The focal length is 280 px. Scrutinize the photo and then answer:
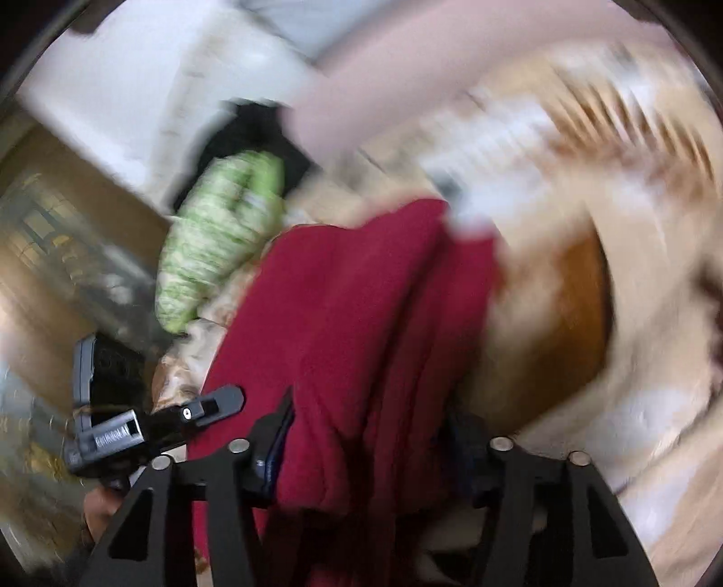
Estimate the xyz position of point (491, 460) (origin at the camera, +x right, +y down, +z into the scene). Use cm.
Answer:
(3.8, 4.2, 6.9)

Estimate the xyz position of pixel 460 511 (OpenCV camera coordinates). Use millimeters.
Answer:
(41, 80, 91)

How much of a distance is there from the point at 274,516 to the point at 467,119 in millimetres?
351

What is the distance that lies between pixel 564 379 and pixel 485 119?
261mm

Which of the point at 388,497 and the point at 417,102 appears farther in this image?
the point at 417,102

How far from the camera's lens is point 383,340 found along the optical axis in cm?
10.3

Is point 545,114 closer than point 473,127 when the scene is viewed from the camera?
Yes

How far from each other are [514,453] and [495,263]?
0.10m

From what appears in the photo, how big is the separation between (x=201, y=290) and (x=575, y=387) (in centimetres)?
62.2

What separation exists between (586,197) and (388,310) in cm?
14.8

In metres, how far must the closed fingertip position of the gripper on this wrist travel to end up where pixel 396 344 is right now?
0.04

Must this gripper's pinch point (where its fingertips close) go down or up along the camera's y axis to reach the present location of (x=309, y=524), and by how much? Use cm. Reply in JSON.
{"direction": "down", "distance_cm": 2.9}

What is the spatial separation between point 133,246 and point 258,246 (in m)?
0.97

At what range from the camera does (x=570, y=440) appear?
0.08m

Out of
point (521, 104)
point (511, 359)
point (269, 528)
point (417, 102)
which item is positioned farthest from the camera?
point (417, 102)

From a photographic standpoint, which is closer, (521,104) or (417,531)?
(417,531)

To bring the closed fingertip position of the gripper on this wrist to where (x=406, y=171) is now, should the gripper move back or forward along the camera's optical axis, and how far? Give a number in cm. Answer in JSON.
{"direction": "forward", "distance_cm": 12.1}

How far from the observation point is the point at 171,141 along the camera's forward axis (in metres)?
0.70

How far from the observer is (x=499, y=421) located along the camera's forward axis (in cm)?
10.6

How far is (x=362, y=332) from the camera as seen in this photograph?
0.339 feet

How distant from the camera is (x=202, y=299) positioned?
1.817 feet

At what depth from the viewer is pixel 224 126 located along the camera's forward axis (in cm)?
42.7

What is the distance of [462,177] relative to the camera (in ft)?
0.65

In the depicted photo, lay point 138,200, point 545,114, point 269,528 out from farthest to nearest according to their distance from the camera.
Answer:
1. point 138,200
2. point 545,114
3. point 269,528

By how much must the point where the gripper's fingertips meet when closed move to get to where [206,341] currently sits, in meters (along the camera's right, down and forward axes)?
(-0.323, 0.009, 0.383)

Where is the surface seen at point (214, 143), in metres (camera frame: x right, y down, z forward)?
(-0.325, -0.386, 0.458)

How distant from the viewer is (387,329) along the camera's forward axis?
0.346ft
